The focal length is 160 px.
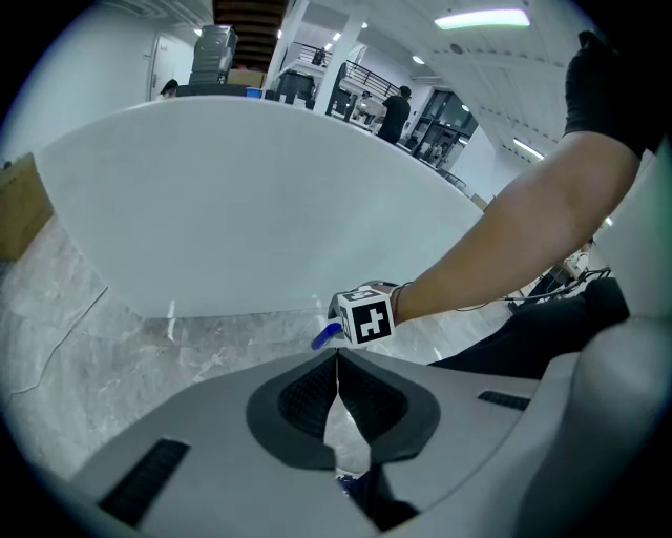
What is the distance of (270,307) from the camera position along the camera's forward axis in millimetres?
513

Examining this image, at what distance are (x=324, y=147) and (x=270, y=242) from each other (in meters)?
0.200

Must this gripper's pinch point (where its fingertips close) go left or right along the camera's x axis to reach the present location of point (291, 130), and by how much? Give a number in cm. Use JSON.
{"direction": "left", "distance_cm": 6.4}

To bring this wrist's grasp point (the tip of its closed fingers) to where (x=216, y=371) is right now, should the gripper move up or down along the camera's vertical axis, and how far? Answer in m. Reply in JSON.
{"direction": "down", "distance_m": 0.242}

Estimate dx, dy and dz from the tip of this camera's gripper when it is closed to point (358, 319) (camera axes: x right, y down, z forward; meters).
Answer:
(0.023, 0.010, 0.088)

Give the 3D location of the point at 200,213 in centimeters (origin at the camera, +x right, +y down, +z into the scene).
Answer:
(-21.7, -9.2, 20.4)

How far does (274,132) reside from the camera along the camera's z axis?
15.9cm

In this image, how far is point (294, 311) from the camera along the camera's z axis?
0.574m

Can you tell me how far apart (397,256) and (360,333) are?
39.1cm

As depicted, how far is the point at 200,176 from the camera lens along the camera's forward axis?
6.39 inches

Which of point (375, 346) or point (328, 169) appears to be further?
point (375, 346)

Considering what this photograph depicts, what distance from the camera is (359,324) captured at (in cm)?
19.7

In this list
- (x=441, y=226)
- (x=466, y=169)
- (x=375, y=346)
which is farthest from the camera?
(x=466, y=169)

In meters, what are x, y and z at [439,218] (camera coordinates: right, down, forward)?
(0.310, -0.155, 0.407)

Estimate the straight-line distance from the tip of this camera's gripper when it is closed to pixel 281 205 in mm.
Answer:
236

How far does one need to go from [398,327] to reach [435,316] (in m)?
0.328

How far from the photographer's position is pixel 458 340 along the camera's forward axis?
0.776m

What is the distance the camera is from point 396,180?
27.2 centimetres

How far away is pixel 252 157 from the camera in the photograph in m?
0.174

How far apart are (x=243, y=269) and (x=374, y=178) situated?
1.109ft

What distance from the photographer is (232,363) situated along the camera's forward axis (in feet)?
1.275

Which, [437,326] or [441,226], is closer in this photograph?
[441,226]

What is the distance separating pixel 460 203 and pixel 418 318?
614 mm

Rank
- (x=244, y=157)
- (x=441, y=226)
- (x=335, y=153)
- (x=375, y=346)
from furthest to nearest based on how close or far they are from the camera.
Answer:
(x=375, y=346)
(x=441, y=226)
(x=335, y=153)
(x=244, y=157)

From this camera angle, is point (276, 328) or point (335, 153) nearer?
point (335, 153)

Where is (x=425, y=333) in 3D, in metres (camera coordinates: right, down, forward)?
(0.475, 0.329, 0.729)

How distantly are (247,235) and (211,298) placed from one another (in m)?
0.258
